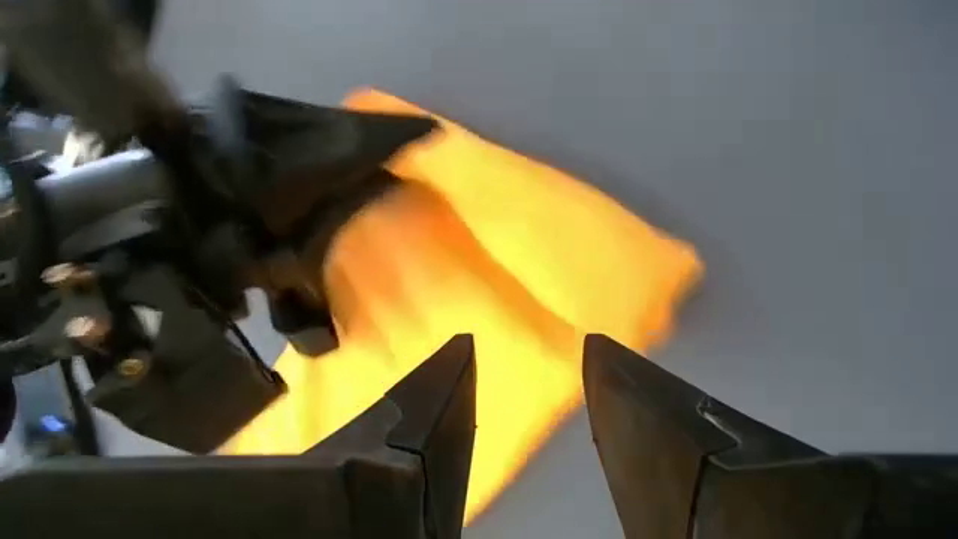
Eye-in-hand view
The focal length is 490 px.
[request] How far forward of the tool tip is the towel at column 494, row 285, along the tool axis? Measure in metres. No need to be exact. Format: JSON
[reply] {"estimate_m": 0.08}
